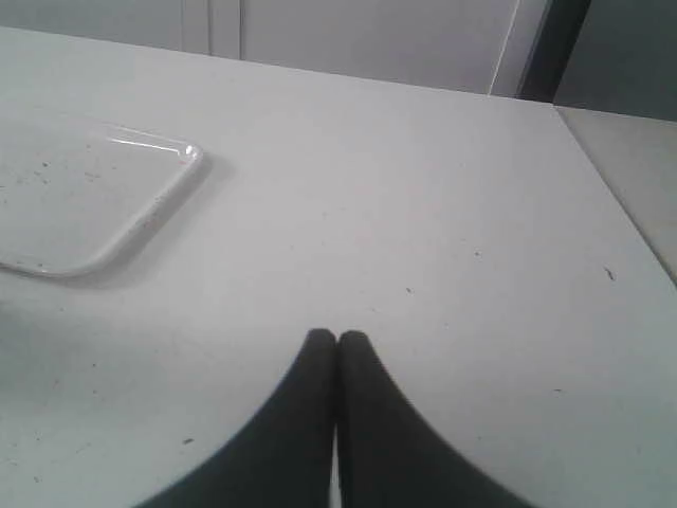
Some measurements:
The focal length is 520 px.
**Question:** What is the distance between the camera and the spot at (614, 170) in inches? A rough figure will do.
**Answer:** 21

**Question:** Please report the distance between the lens and the spot at (304, 55). I need it in inches. A rough figure will do.
**Answer:** 35

**Question:** Where in the image do you see the tray, and how far from the camera (in inches)?
**Answer:** (86, 202), 16 inches

